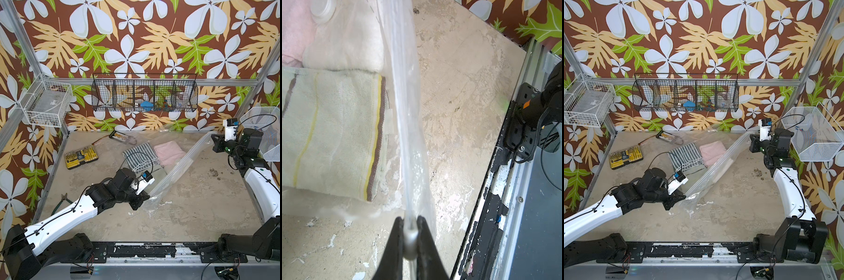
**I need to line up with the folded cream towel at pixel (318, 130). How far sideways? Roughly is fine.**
left by 131 mm

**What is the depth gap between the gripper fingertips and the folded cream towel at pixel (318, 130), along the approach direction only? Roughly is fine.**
136 mm

